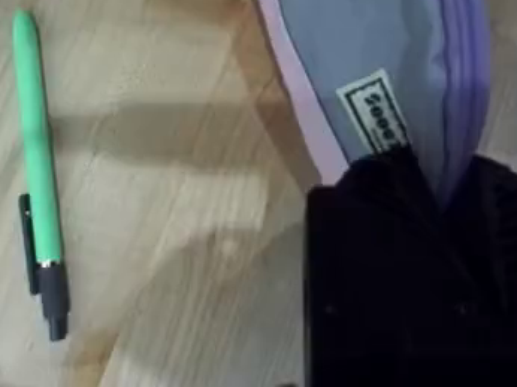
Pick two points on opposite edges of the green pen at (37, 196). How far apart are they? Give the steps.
True span ≈ 14.6 cm
Opposite edges: (17, 11), (54, 341)
Span in pixels = √((54 - 17)² + (341 - 11)²) = 332 px
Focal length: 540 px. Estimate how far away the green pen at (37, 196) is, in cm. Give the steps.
Distance from the camera = focal length × true span / span in pixels = 540 × 14.6 / 332 = 23.7 cm
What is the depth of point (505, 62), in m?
0.278
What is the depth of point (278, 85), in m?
0.263
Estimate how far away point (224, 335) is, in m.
0.247
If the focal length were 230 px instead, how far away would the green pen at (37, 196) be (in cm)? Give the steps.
Distance from the camera = focal length × true span / span in pixels = 230 × 14.6 / 332 = 10.1 cm
